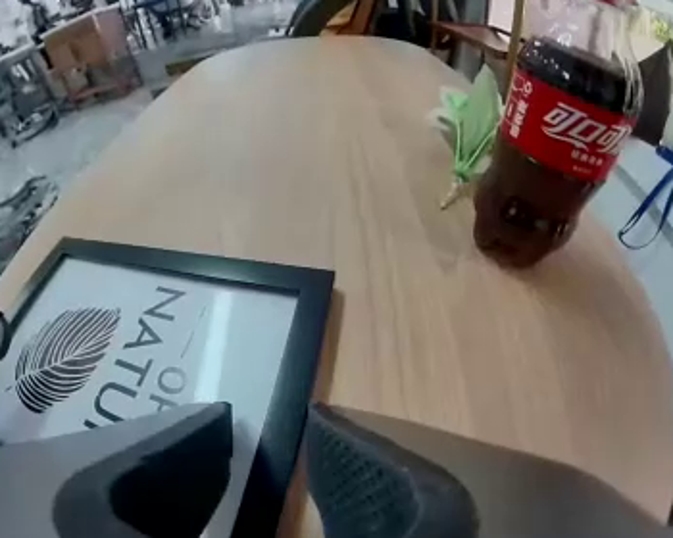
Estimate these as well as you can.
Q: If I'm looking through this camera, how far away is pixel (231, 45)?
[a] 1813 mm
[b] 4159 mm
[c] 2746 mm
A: [a] 1813 mm
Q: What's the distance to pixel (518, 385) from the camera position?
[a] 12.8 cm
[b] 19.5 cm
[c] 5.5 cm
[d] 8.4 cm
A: [a] 12.8 cm
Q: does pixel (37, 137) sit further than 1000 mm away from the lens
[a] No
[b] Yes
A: [b] Yes
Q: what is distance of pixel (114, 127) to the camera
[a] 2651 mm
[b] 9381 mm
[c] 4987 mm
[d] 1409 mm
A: [d] 1409 mm
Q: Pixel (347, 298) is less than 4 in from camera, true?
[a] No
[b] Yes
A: [a] No
